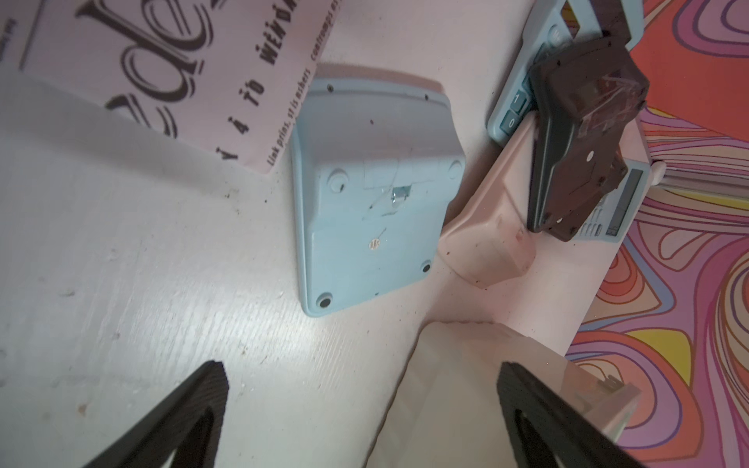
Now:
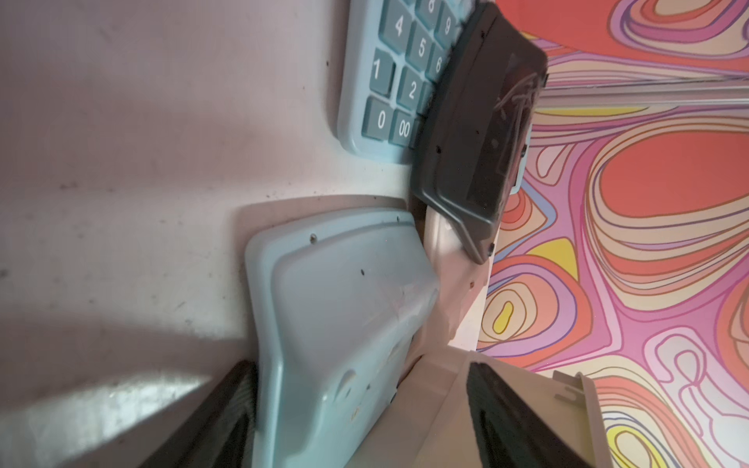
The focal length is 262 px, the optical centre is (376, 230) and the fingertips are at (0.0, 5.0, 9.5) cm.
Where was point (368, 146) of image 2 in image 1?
[500, 133]
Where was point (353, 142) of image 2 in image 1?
[494, 130]
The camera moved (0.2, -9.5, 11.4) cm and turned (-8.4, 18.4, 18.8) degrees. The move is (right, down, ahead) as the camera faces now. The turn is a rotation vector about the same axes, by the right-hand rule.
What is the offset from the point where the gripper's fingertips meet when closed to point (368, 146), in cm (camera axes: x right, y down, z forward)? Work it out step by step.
Match in image 1: (500, 133)
Lens distortion: small, but non-square pixels can throw off triangulation
Estimated depth ≈ 11.6 cm
Right of the camera ≈ -0.4 cm
Down from the camera ≈ -3.5 cm
Offset = (right, down, depth) - fingertips = (-0.4, -3.5, 11.6) - (0.0, 5.0, 9.5) = (-0.4, -8.5, 2.1) cm
Between the fingers? no
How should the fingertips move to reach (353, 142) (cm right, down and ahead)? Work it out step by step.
Match in image 1: (494, 130)
Lens distortion: small, but non-square pixels can throw off triangulation
Estimated depth ≈ 10.9 cm
Right of the camera ≈ -1.0 cm
Down from the camera ≈ -3.4 cm
Offset = (right, down, depth) - fingertips = (-1.0, -3.4, 10.9) - (0.0, 5.0, 9.5) = (-1.0, -8.4, 1.4) cm
Between the fingers? no
